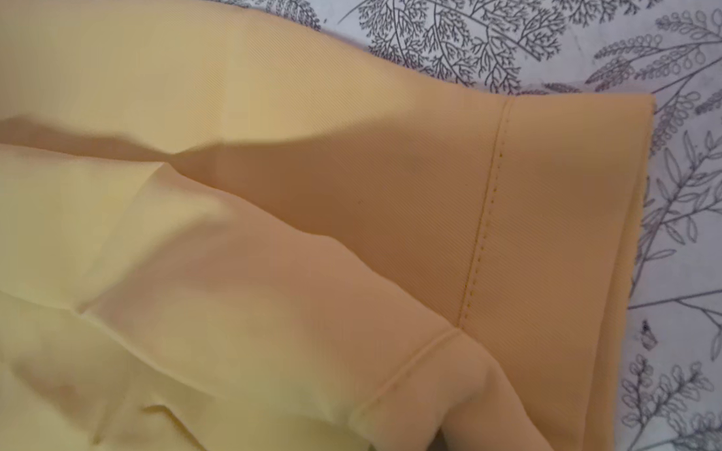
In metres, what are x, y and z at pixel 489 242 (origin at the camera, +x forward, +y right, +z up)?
(0.133, 0.040, -0.004)

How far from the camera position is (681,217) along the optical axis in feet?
0.374

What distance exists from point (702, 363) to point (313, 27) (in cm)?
17.1

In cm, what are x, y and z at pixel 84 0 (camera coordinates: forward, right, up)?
(24.5, -14.5, 11.2)

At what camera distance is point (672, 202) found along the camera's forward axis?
4.53 inches

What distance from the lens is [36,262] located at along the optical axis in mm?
202

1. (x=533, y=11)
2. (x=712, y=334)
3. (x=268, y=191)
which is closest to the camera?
(x=712, y=334)

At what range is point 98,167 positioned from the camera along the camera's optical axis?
0.185m

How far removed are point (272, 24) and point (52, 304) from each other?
0.463ft

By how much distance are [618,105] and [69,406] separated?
0.234 metres

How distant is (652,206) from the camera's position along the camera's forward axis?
118 mm

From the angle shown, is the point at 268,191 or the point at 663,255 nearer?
the point at 663,255

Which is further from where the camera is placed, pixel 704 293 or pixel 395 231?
pixel 395 231

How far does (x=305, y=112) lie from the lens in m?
0.168

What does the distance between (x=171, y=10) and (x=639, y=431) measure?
0.241 meters

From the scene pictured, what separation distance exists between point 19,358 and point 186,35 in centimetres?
15.4

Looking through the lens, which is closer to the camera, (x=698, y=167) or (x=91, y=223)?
(x=698, y=167)

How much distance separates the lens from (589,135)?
0.400 ft

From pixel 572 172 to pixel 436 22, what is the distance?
2.82 inches

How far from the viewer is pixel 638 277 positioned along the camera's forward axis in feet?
0.388

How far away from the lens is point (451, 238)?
13.8 centimetres

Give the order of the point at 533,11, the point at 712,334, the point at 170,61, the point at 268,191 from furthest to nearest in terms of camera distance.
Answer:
1. the point at 170,61
2. the point at 268,191
3. the point at 533,11
4. the point at 712,334

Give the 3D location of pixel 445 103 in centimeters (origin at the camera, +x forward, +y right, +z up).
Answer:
(14.4, 2.9, 3.9)
